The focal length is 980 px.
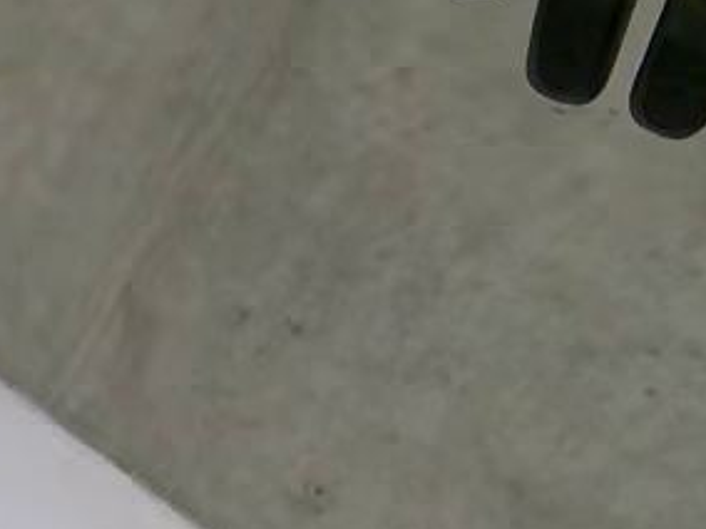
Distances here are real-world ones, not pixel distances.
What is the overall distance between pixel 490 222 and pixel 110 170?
0.912 ft

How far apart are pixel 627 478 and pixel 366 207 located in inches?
9.72

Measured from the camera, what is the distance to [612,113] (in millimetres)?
636

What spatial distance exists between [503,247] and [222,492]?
26.7 cm

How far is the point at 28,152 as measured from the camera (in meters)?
0.732

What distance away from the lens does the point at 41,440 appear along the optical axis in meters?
0.686

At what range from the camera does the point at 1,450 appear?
64.6 cm

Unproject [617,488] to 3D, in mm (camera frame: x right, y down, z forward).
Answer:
(171, 146, 641)

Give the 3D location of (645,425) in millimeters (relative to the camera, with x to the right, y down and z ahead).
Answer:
(186, 104, 636)

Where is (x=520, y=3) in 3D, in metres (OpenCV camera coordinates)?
(0.106, -0.165, 0.648)

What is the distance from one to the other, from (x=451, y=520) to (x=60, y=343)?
0.317 meters

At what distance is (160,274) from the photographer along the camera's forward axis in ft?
2.328

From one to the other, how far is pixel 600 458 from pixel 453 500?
0.101m

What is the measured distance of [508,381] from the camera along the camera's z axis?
65.6 cm

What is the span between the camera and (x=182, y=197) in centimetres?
70.4

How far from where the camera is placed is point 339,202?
0.678m

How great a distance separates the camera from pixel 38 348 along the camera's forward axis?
0.734m

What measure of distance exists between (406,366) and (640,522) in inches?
7.17
